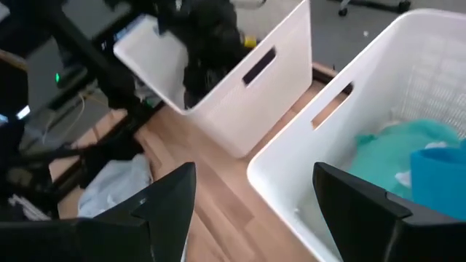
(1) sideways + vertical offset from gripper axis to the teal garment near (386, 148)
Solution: Shift 19.8 cm to the right and 8.2 cm down.
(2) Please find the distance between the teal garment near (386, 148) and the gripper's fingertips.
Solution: 29.6 cm from the fingertips.
